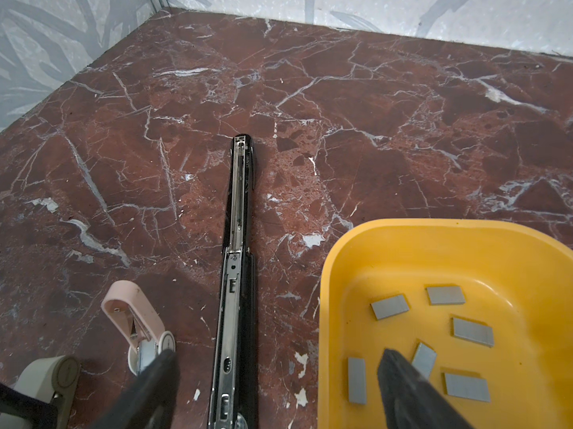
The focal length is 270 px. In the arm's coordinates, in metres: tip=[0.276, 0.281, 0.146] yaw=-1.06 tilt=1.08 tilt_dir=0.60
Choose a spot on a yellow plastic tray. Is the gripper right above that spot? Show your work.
Yellow plastic tray: pixel (566, 367)
Spot straight below the gripper: (301, 386)
Error right in the picture ≈ 0.172 m
Error up in the picture ≈ 0.006 m
Picture right, in the arm's axes = (cos(yaw), sin(yaw)) = (cos(-1.06), sin(-1.06)) = (0.489, -0.872)
Picture up, in the arm's axes = (-sin(yaw), cos(yaw)) = (0.872, 0.489)
Move = error right × picture right + error up × picture up = 0.172 × (0.489, -0.872) + 0.006 × (0.872, 0.489) = (0.089, -0.147) m
Goal = tip + move = (0.276, 0.281) + (0.089, -0.147) = (0.365, 0.134) m
Length of the move = √(0.089² + (-0.147)²) = 0.172 m
Lined up (within 0.02 m)? 0.172 ≥ 0.02, so no
